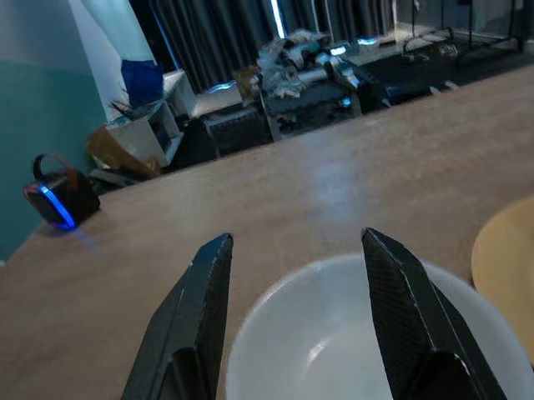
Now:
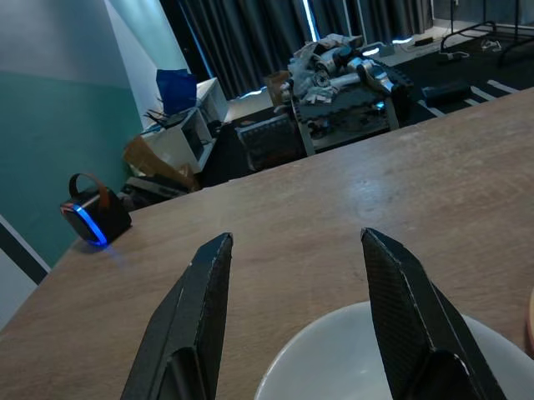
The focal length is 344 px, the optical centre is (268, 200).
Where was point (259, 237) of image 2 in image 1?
[232, 214]
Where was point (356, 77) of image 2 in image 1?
[324, 74]
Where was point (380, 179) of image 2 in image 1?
[347, 160]
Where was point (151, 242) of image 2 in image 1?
[122, 223]
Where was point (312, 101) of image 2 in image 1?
[281, 95]
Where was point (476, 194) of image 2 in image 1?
[433, 171]
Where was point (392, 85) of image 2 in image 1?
[358, 82]
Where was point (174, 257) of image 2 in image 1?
[147, 236]
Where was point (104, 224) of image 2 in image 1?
[72, 206]
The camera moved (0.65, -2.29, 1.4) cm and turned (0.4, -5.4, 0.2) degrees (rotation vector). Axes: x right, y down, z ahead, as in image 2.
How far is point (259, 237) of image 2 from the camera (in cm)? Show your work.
Same point in image 1: (232, 214)
Lens distortion: small
Corrected for the turn = (232, 214) rotated by (-0.4, 5.4, -0.2) degrees = (265, 216)
Disparity in y = 216 - 237 = -21 px
Pixels from centre = 216 - 200 = 16 px
Depth = (focal length × move down - pixels from centre × move ahead) / disparity = (344 × (-2.29) - 16 × 1.4) / (-21) = (-787.76 - 22.4) / (-21) = -810.16 / (-21) = 38.6 cm
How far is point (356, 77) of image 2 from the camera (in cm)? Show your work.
Same point in image 1: (324, 74)
Lens distortion: small
Corrected for the turn = (324, 74) rotated by (-0.4, 5.4, -0.2) degrees = (357, 74)
Disparity in y = 74 - 77 = -3 px, too small to triangulate
Estimated depth ≈ 170.1 cm
